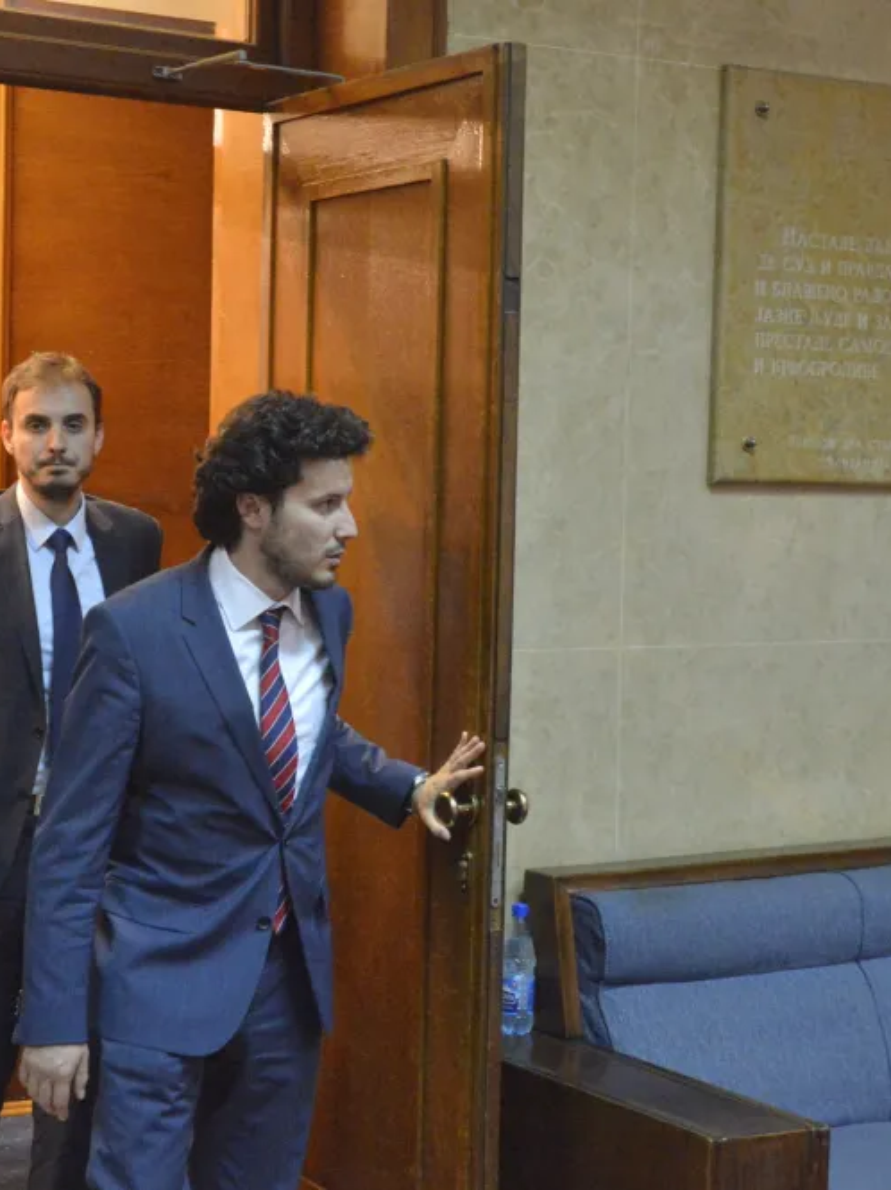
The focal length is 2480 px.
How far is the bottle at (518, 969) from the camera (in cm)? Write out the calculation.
Edge pixels: (521, 901), (517, 1037)
Real size ≈ 25.1 cm
Size in the image = sqrt((521 - 517)^2 + (1037 - 901)^2) = 136 px
Distance = focal length * real size / size in the image = 2480 * 25.1 / 136 = 457.7 cm
